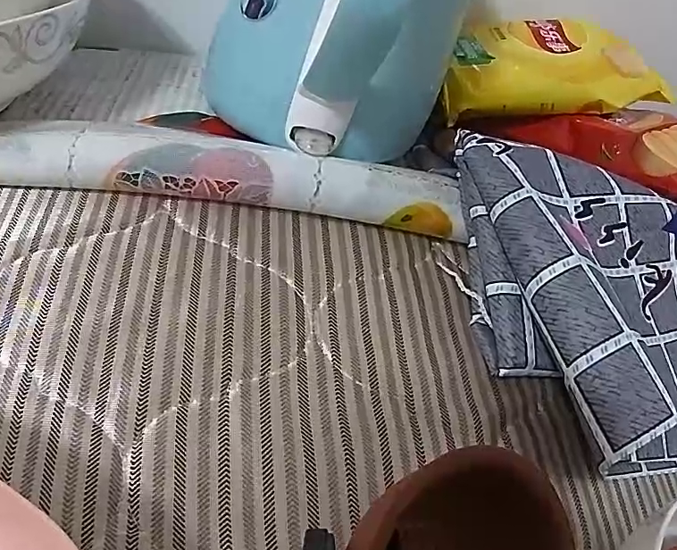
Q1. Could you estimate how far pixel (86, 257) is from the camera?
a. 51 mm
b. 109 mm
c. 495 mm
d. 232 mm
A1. d

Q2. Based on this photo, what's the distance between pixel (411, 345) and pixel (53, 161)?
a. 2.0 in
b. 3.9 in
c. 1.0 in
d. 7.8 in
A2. d

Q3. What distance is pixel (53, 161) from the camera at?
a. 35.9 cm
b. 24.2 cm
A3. b

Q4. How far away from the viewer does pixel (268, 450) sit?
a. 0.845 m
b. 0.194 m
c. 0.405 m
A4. b

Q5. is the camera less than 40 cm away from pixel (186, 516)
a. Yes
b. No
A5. a

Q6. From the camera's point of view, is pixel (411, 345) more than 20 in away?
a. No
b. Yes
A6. a

